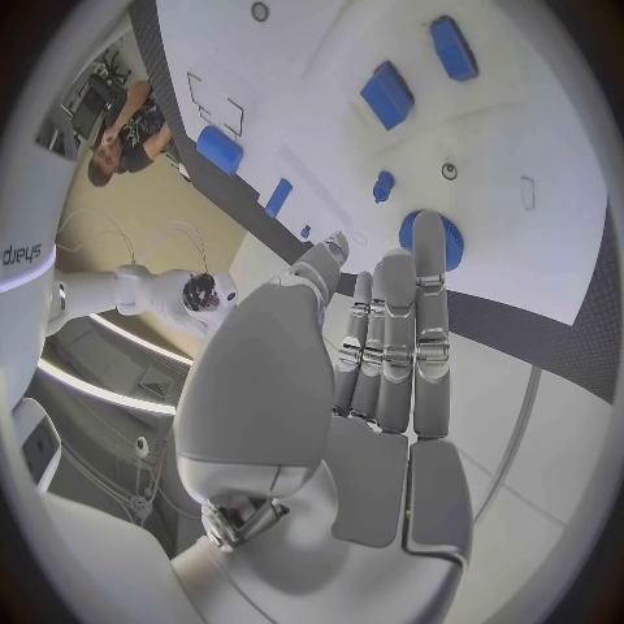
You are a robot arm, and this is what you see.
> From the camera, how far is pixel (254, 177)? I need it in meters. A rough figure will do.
I'd say 0.24 meters.
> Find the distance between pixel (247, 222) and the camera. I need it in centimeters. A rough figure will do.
53 centimeters, roughly.
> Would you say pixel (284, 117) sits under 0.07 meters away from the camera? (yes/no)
No.
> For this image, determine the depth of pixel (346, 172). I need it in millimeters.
Depth: 137 millimeters.
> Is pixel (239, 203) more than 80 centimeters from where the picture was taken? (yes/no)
No.
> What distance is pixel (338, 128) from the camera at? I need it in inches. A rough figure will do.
Roughly 4 inches.
